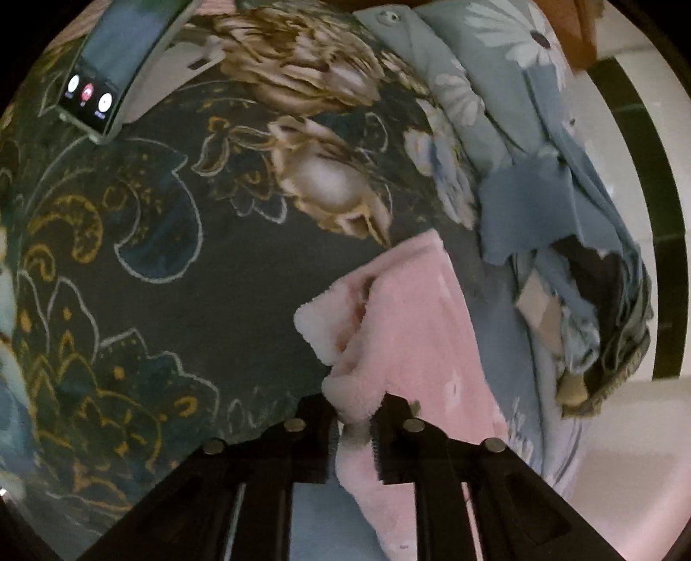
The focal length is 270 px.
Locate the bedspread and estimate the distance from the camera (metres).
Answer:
(172, 268), 0.116 metres

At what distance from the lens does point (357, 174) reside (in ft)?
0.645

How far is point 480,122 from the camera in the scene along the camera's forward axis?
0.282 metres

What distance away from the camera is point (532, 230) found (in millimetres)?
267

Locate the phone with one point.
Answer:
[97,77]

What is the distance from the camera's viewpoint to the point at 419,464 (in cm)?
6.2

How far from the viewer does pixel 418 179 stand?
0.244 meters

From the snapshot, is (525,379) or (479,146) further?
(525,379)

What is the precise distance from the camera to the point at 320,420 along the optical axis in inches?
3.33

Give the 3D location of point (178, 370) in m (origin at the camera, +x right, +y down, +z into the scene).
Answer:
(-0.087, 0.035, 0.112)

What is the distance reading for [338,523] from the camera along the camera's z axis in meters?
0.150

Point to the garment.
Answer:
(406,319)

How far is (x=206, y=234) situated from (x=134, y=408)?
10.2 cm

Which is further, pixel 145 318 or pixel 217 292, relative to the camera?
pixel 217 292

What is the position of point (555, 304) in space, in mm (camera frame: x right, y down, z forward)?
(332, 4, 334)

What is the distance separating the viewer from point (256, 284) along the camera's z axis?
0.143 meters

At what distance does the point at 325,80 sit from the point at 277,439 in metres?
0.278

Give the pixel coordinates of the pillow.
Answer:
[483, 86]

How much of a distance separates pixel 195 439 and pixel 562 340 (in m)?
0.510

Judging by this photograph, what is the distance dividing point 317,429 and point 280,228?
11.9cm

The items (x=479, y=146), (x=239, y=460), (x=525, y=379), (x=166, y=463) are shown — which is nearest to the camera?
(x=239, y=460)
